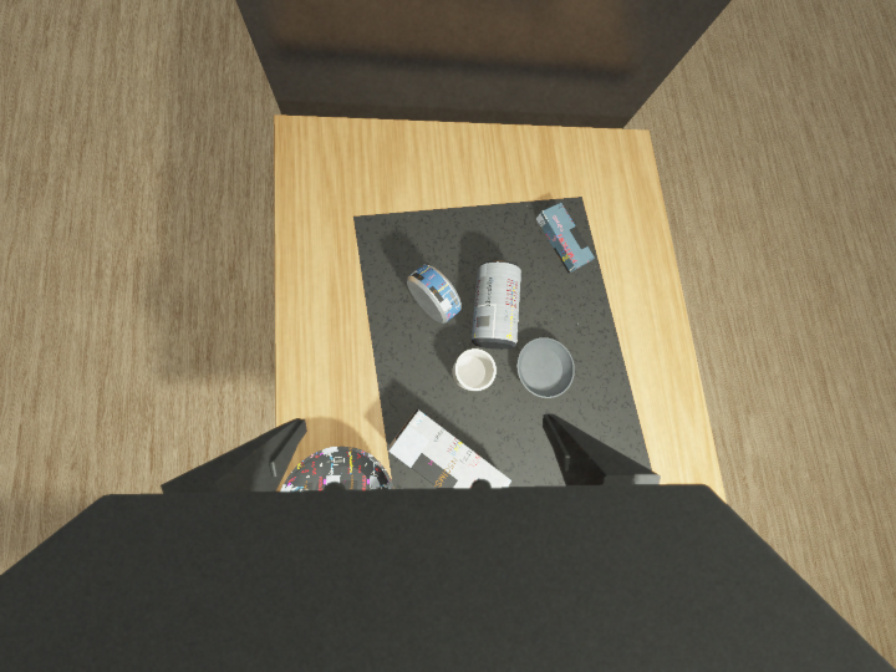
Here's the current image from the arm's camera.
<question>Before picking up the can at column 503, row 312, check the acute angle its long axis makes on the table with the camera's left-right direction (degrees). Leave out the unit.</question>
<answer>84</answer>
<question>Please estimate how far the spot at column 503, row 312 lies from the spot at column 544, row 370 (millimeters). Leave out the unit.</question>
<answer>128</answer>
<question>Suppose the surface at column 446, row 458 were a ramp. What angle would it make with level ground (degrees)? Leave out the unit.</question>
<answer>0</answer>
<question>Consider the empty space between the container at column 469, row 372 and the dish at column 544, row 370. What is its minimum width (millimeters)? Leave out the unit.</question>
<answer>42</answer>
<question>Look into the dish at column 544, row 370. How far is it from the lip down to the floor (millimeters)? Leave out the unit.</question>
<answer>16</answer>
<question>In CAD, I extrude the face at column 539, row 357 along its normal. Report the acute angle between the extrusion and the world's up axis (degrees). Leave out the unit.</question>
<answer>0</answer>
